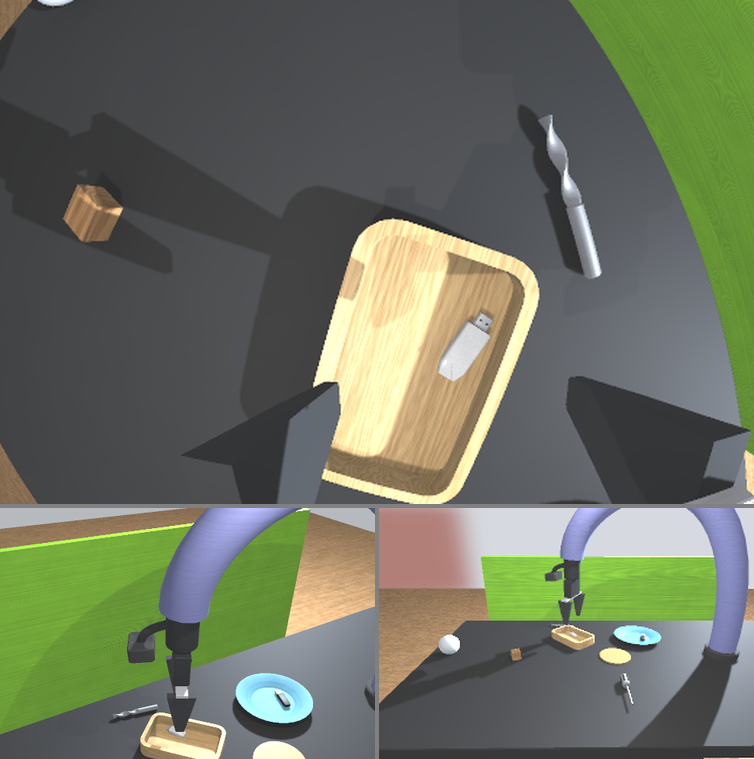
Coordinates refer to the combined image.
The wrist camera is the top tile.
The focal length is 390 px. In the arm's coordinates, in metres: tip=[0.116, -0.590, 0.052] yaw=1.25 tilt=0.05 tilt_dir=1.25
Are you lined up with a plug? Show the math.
Plug: at (464, 347)
Spot straight below the gripper: (441, 348)
Error right in the image ≈ 0.011 m
Error up in the image ≈ 0.003 m
Image right, in the arm's axes = (cos(yaw), sin(yaw)) = (cos(1.25), sin(1.25)) = (0.315, 0.949)
Image up, in the arm's axes = (-sin(yaw), cos(yaw)) = (-0.949, 0.315)
Move = error right · image right + error up · image up = 0.011 · (0.315, 0.949) + 0.003 · (-0.949, 0.315) = (0.001, 0.011) m
Target = tip + move = (0.116, -0.590) + (0.001, 0.011) = (0.117, -0.579) m
Distance to move = √(0.001² + 0.011²) = 0.011 m
Lined up (within 0.02 m)? 0.011 < 0.02, so yes
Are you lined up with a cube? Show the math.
Cube: at (92, 214)
Spot straight below the gripper: (441, 348)
Error right in the image ≈ -0.195 m
Error up in the image ≈ 0.075 m
Image right, in the arm's axes = (cos(yaw), sin(yaw)) = (cos(1.25), sin(1.25)) = (0.315, 0.949)
Image up, in the arm's axes = (-sin(yaw), cos(yaw)) = (-0.949, 0.315)
Move = error right · image right + error up · image up = -0.195 · (0.315, 0.949) + 0.075 · (-0.949, 0.315) = (-0.133, -0.161) m
Target = tip + move = (0.116, -0.590) + (-0.133, -0.161) = (-0.017, -0.751) m
Distance to move = √((-0.133)² + (-0.161)²) = 0.209 m
Lined up (within 0.02 m)? 0.209 ≥ 0.02, so no
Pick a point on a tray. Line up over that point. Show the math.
Tray: at (402, 349)
Spot straight below the gripper: (441, 348)
Error right in the image ≈ -0.020 m
Error up in the image ≈ 0.001 m
Image right, in the arm's axes = (cos(yaw), sin(yaw)) = (cos(1.25), sin(1.25)) = (0.315, 0.949)
Image up, in the arm's axes = (-sin(yaw), cos(yaw)) = (-0.949, 0.315)
Move = error right · image right + error up · image up = -0.020 · (0.315, 0.949) + 0.001 · (-0.949, 0.315) = (-0.007, -0.019) m
Target = tip + move = (0.116, -0.590) + (-0.007, -0.019) = (0.109, -0.609) m
Distance to move = √((-0.007)² + (-0.019)²) = 0.02025 m
Lined up before the move (within 0.02 m)? 0.02025 ≥ 0.02, so no
